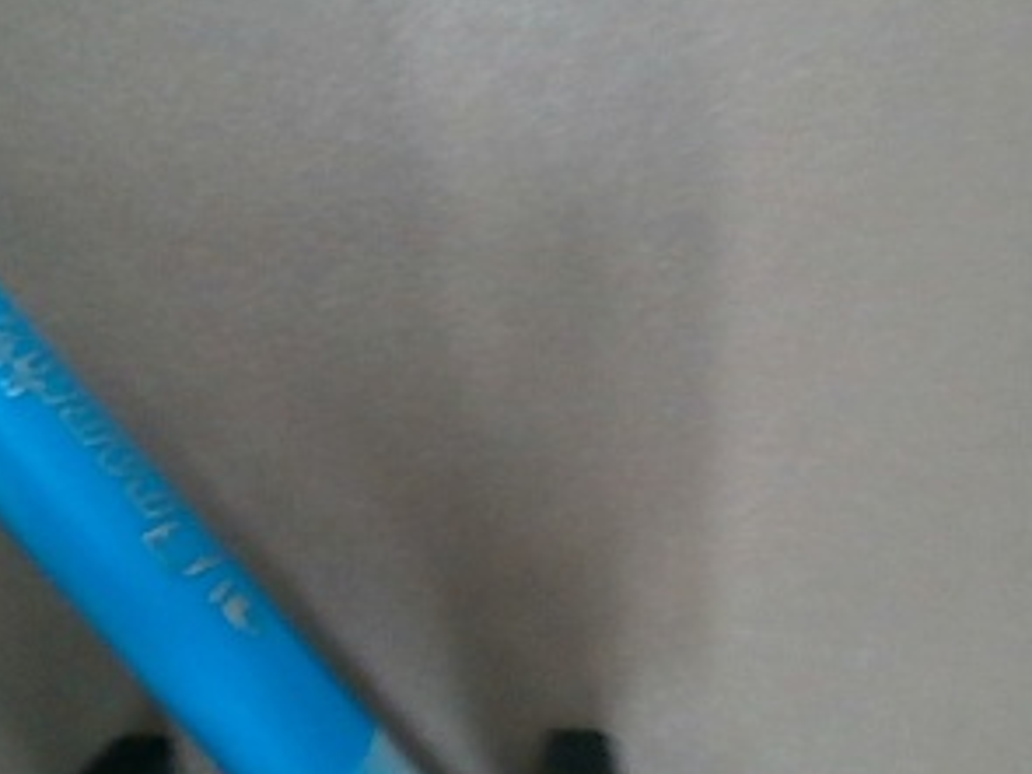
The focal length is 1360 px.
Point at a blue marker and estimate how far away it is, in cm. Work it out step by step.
Pixel: (82, 499)
Endpoints: (66, 593), (180, 494)
Span in pixels = sqrt((180 - 66)**2 + (593 - 494)**2) = 151 px
True span ~ 1.4 cm
Depth = focal length * true span / span in pixels = 1360 * 1.4 / 151 = 12.6 cm
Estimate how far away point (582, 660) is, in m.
0.149
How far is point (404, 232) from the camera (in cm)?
14.2
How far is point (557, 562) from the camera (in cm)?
14.7
